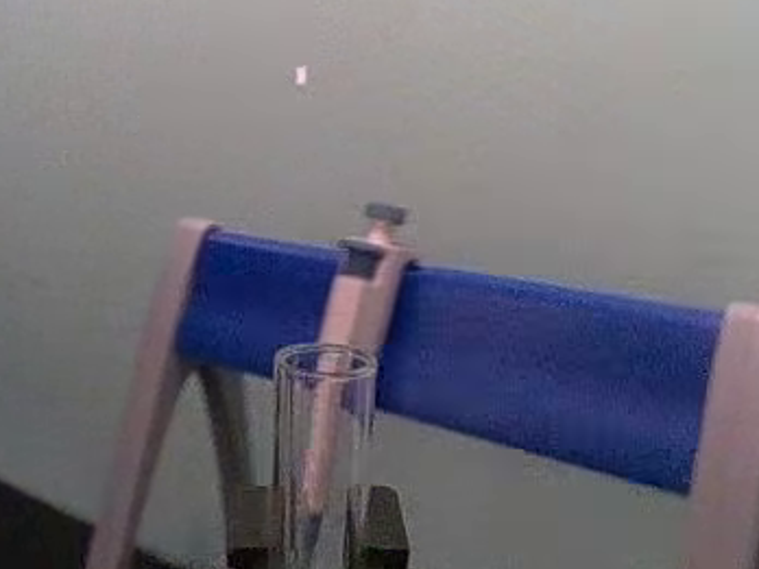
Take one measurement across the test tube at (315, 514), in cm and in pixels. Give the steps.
True size: about 1.5 cm
Endpoints: (277, 514), (366, 516)
Size in pixels = sqrt((366 - 277)^2 + (516 - 514)^2) = 89 px
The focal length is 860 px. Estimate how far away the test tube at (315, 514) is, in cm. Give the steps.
Distance = focal length * true size / size in pixels = 860 * 1.5 / 89 = 14.5 cm
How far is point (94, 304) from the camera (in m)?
0.68
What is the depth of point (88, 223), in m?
0.68
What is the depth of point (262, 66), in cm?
56.8
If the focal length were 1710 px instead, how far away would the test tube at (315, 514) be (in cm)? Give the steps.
Distance = focal length * true size / size in pixels = 1710 * 1.5 / 89 = 28.8 cm
